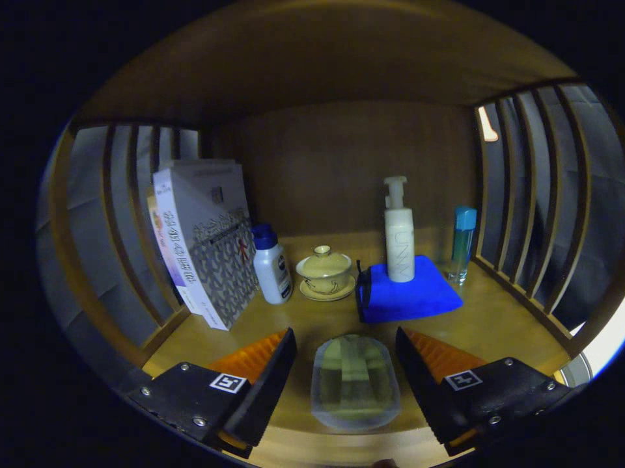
The blue cap near (264, 236) — depth? (Unit: millimetres) A rough figure will do. Digits only.
282

What's the depth of the saucer near (330, 298) in this frame? (Unit: millimetres) A rough figure will do. Digits only.
289

Measure how far the blue cap near (264, 236) and the saucer near (330, 298) are from each other. (Unit: millimetres) A rough figure will do. Digits only.
134

depth of the white pump bottle near (399, 236)
(Unit: millimetres) A rough figure will do. Digits only.
287

